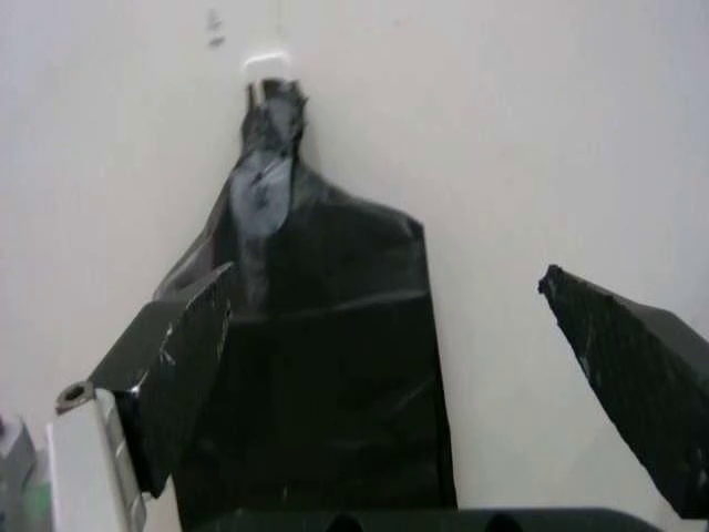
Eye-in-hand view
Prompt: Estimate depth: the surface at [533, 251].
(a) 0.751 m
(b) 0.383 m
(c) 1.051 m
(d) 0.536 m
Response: (b)

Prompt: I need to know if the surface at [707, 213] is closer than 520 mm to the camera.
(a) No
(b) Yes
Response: (b)

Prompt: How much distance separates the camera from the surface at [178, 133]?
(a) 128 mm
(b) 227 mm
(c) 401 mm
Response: (c)

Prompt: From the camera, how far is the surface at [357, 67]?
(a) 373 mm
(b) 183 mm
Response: (a)

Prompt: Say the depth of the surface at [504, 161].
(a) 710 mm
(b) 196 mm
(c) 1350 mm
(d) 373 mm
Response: (d)

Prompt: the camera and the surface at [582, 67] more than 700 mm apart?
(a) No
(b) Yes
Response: (a)

